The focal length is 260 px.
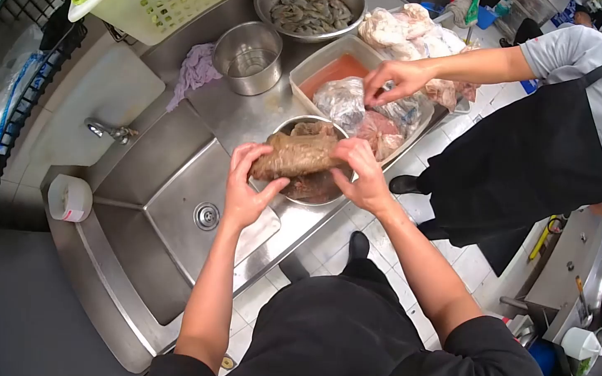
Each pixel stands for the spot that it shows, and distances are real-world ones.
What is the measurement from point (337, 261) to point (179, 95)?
3.842 feet

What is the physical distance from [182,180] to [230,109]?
493 millimetres

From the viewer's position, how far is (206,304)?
1.235ft

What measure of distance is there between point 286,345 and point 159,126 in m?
0.836

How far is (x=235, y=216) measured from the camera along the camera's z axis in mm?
419

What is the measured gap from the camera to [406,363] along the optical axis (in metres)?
0.212

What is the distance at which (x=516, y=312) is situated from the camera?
3.836 feet

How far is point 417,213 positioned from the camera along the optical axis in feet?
4.824

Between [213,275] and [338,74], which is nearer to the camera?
[213,275]

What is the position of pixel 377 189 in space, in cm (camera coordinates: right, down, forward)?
(13.1, 0.2, 42.3)

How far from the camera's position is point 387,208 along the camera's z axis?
1.431 ft

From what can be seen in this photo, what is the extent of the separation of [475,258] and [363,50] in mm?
1534

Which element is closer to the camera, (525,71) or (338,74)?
(525,71)

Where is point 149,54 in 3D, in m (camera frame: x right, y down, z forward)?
(-0.436, -0.369, 0.548)

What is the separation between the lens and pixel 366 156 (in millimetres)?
421

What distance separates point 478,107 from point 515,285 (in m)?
1.501

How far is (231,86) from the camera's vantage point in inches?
27.09

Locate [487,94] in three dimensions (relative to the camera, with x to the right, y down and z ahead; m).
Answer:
(1.485, -0.775, 1.546)

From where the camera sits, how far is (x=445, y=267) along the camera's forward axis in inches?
14.64

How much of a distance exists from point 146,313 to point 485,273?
1.933 metres

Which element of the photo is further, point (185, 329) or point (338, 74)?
point (338, 74)
